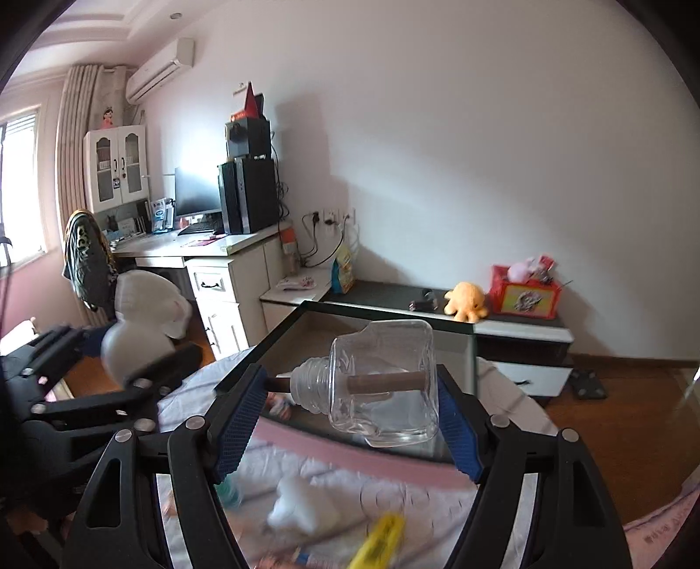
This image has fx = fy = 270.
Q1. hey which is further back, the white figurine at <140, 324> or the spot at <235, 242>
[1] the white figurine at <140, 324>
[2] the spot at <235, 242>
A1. [2]

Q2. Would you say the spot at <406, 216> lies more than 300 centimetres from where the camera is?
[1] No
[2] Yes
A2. [1]

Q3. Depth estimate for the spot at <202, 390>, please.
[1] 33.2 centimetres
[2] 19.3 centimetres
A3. [1]

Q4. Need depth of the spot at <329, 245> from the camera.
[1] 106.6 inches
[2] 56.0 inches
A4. [2]

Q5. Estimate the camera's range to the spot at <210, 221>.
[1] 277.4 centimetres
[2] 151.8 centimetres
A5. [2]

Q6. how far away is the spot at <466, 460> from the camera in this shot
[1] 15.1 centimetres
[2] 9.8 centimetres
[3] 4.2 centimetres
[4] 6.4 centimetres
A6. [4]

